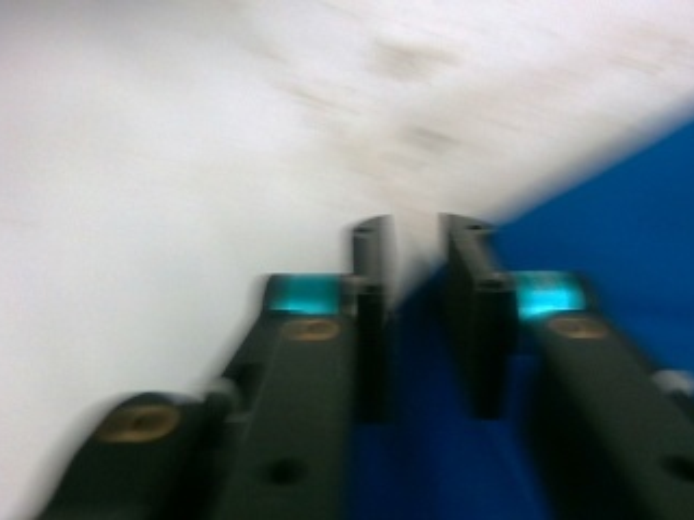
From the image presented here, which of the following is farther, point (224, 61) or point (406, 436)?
point (224, 61)

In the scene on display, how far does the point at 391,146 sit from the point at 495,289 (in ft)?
0.233

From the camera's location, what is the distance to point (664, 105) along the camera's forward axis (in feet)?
0.415

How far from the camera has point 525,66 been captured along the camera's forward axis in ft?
0.459

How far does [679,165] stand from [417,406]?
0.094 meters

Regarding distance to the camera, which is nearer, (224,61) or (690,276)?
(690,276)

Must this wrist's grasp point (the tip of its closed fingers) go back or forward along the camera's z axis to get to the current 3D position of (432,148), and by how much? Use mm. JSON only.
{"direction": "forward", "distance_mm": 23}

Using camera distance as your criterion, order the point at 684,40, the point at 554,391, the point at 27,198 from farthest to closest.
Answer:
the point at 27,198 > the point at 684,40 > the point at 554,391

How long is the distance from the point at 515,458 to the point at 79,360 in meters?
0.113

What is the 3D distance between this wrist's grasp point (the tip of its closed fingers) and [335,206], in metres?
0.035

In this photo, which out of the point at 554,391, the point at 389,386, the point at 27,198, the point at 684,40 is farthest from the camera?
the point at 27,198

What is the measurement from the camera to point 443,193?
0.128m

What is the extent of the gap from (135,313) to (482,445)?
97mm

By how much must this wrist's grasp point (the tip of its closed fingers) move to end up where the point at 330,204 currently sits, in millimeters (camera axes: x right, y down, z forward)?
(-18, -22, 22)

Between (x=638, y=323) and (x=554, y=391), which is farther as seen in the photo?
(x=638, y=323)

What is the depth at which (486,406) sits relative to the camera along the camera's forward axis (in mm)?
86

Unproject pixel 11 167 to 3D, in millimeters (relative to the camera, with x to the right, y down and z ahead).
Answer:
(-113, -31, 163)

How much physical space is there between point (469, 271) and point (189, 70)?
0.429ft

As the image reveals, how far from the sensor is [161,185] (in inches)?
5.82

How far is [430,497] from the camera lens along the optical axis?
3.51 inches

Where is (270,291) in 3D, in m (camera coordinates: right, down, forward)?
(-0.014, 0.006, 0.085)

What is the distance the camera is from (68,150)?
0.161m

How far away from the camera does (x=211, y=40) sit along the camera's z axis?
0.169 metres

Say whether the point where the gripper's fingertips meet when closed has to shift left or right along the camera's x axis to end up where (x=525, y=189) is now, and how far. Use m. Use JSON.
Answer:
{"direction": "right", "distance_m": 0.033}

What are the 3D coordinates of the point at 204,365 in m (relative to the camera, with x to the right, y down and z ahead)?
(-0.036, 0.027, 0.121)

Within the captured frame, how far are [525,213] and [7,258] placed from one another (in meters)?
0.152

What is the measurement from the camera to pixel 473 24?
15.0 centimetres
